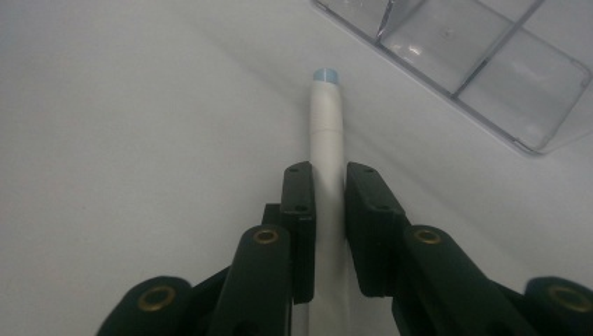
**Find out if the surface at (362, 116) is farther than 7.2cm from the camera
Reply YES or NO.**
YES.

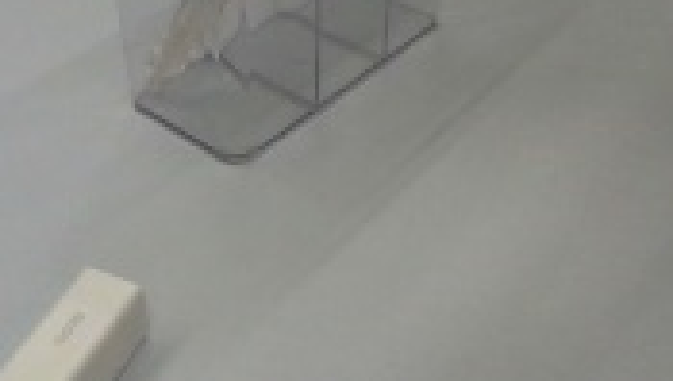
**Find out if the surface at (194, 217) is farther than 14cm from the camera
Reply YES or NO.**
YES.

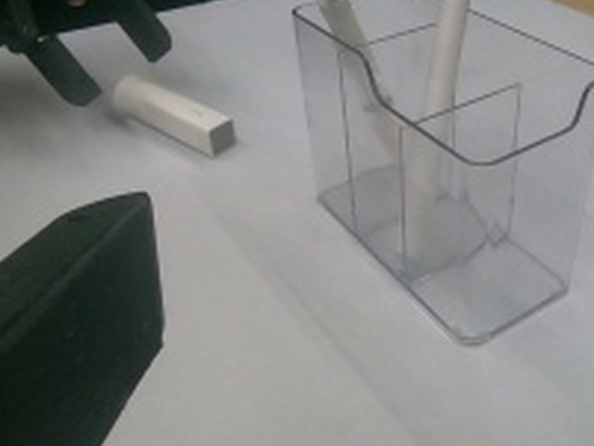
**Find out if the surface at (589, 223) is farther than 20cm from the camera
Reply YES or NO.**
YES.

